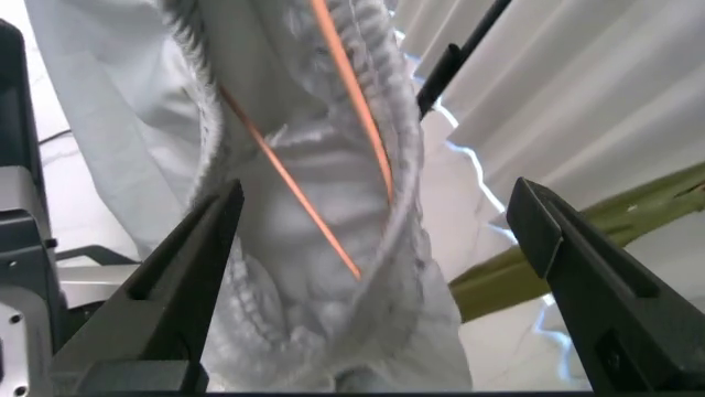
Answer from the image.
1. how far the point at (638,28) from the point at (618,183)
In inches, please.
~16.6 inches
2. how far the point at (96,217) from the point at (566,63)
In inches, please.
~59.1 inches
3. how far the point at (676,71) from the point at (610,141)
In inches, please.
~8.9 inches
